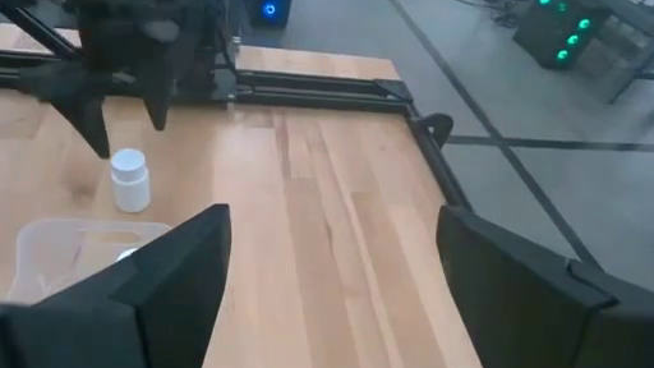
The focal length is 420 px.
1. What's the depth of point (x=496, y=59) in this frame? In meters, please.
3.163 m
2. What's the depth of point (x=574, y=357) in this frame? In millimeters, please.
66 mm
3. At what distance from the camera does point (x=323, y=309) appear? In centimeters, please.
45.6 cm
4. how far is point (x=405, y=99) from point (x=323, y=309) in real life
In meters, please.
0.444 m
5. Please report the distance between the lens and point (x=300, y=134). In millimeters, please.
652 mm
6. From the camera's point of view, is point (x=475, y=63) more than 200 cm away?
yes
